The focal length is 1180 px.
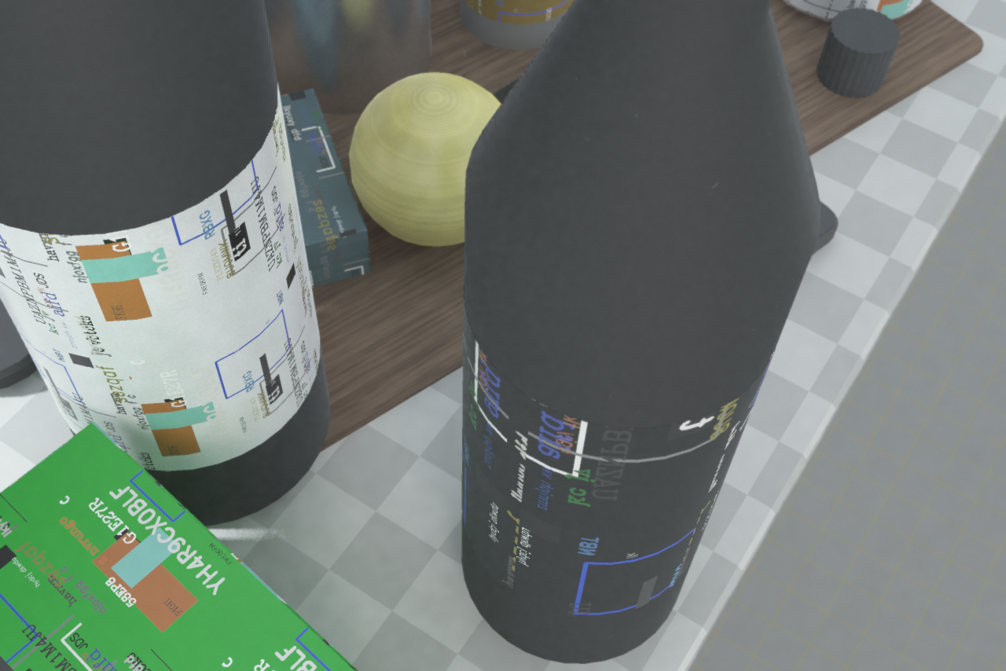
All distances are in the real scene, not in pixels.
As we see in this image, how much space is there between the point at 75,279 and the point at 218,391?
0.065 meters

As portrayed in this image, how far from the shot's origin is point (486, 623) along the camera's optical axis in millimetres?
390

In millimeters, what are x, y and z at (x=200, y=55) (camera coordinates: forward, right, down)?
(256, -65, -61)

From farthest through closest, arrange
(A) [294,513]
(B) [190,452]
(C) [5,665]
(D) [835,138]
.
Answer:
(D) [835,138] > (A) [294,513] > (B) [190,452] > (C) [5,665]

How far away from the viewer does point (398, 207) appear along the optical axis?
1.436 ft

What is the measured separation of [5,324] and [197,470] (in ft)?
0.387

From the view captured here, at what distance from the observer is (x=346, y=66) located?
498 mm

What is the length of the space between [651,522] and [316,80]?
0.282 metres

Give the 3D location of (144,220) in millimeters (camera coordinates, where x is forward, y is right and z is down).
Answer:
(279, -85, -27)

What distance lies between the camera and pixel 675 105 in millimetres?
206

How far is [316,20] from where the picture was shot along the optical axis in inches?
18.80

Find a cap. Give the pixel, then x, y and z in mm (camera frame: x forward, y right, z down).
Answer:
(857, 53), at (516, 155, -123)

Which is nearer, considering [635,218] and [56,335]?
[635,218]

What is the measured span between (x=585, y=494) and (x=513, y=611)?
0.298 feet

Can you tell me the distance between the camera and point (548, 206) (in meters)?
0.225

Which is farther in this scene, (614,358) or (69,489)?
(69,489)

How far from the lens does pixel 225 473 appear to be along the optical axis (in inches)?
14.98

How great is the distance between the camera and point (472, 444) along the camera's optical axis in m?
0.313
